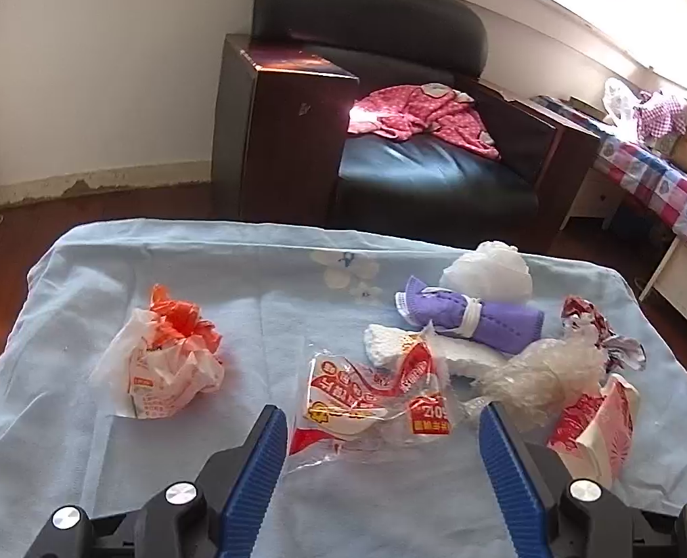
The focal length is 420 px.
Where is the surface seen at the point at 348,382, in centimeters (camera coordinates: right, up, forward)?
(0.2, -4.7, 18.8)

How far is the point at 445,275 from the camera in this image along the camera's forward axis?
0.283 metres

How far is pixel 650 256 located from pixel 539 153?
1.260 meters

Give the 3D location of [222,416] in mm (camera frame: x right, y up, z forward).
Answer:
(-61, -66, 192)

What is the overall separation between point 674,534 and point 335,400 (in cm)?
14.5

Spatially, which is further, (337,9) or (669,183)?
(669,183)

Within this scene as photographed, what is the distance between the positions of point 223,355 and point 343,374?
7.3 centimetres

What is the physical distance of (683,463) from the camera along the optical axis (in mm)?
201

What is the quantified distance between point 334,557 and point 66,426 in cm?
14.1

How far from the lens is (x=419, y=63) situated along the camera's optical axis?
116.8 centimetres

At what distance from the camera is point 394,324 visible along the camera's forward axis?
0.268 m

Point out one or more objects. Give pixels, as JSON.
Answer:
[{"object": "red-printed clear wrapper", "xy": [373, 407]}]

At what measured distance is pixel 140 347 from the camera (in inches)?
6.64

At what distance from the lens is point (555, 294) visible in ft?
1.085

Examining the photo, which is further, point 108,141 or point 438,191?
point 108,141

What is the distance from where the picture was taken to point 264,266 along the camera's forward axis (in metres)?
0.279

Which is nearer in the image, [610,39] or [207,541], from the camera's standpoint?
[207,541]

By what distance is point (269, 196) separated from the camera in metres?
0.735
